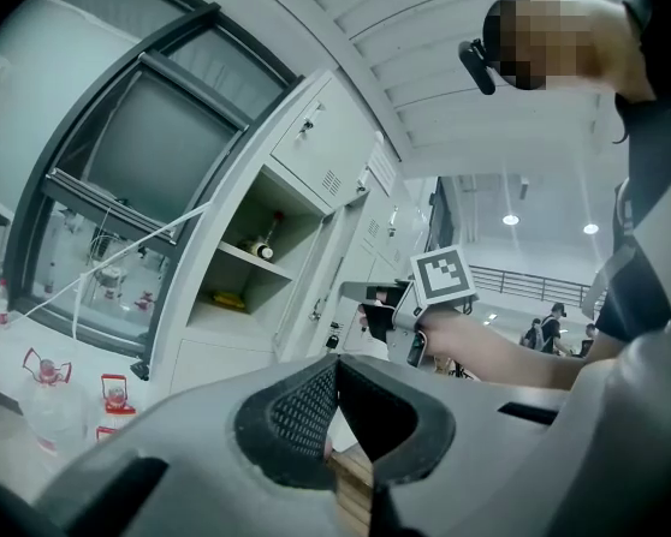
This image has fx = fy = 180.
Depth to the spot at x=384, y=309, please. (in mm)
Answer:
~271 mm
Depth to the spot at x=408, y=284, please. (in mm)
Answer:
~217 mm
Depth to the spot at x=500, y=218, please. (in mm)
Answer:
~4345 mm
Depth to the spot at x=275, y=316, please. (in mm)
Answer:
~574 mm
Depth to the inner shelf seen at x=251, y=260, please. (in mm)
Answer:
~461 mm
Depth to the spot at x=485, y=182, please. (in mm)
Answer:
~3656 mm
